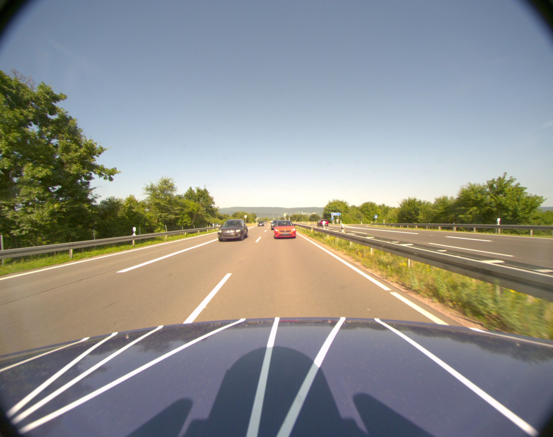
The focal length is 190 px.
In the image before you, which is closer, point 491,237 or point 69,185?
point 69,185

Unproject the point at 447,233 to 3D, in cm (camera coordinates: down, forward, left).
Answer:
(112, 1658, -1449)

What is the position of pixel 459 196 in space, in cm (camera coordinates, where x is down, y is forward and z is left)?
(-282, 2288, -2142)

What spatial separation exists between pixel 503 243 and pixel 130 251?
22205 mm

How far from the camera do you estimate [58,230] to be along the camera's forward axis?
1041cm

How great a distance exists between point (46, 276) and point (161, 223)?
641 inches

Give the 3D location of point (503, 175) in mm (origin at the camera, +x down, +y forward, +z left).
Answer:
(-4688, 20008, -23257)

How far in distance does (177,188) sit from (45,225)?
13920 millimetres

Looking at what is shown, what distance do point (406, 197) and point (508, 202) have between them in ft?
64.5

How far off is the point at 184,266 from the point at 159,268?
2.85 ft

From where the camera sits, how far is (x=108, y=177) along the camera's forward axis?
11.8 m

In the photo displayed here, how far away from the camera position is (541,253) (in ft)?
26.8

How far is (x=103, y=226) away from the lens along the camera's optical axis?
49.8 feet

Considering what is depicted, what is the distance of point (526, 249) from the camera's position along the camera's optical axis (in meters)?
9.07

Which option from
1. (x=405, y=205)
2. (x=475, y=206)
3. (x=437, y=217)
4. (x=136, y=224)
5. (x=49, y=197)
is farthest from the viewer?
(x=405, y=205)

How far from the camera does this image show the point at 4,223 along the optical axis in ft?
28.6

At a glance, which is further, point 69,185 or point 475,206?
point 475,206

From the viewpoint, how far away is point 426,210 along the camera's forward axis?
32360 millimetres

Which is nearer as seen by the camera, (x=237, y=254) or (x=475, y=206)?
(x=237, y=254)

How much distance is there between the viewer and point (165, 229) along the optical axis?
24.5m

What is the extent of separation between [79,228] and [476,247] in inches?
961

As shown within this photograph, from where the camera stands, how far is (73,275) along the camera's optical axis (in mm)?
6766

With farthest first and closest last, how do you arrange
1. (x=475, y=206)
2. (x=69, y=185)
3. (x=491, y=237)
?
(x=475, y=206), (x=491, y=237), (x=69, y=185)
